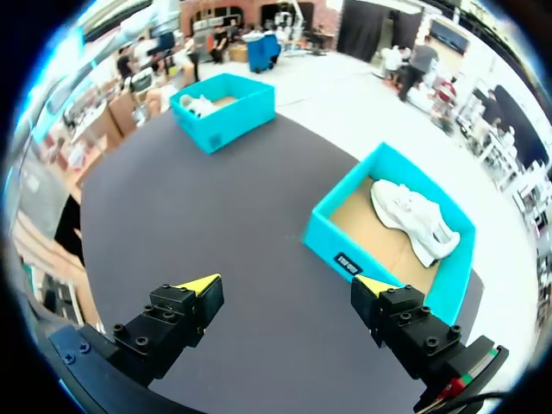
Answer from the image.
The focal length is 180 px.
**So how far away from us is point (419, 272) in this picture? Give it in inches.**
14.6

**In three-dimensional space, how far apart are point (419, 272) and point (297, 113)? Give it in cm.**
221.5

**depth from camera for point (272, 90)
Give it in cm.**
53.3

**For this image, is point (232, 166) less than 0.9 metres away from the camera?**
Yes

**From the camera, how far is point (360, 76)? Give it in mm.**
3242

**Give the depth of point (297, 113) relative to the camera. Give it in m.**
2.064

